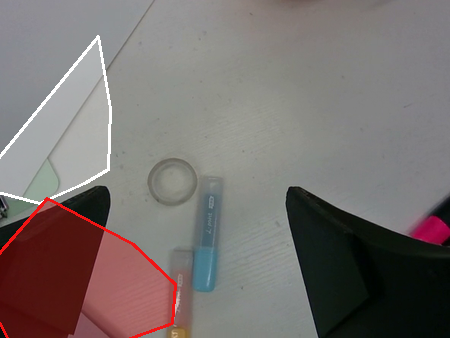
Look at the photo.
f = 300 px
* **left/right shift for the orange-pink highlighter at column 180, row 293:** Left: 0.9 inches.
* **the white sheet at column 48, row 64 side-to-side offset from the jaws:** Left: 6.9 inches.
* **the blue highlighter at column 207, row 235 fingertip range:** 6.6 inches.
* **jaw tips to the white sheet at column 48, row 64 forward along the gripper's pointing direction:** 8.3 inches.
